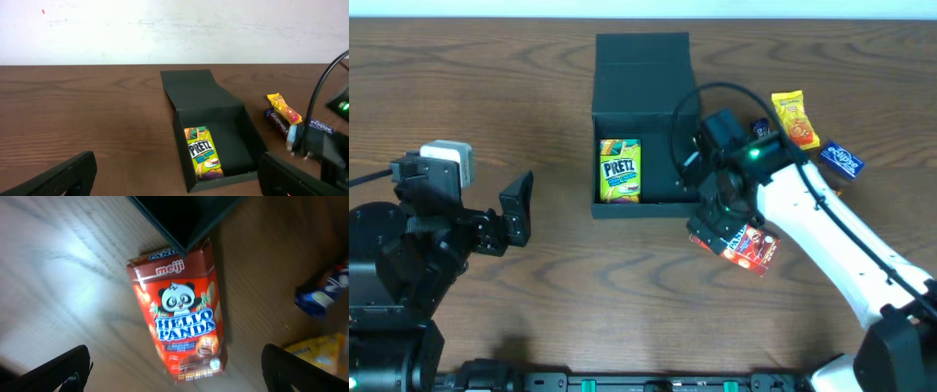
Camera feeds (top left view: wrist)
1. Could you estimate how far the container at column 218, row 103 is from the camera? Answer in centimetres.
About 50.1cm from the camera.
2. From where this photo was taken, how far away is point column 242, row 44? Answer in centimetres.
72.8cm from the camera.
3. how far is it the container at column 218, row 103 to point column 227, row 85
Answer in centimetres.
approx 19.3cm
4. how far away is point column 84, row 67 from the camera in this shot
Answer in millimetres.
It's 623mm away.
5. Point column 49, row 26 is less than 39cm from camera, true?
no
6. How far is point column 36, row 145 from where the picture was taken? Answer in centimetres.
The camera is 42.6cm from point column 36, row 145.
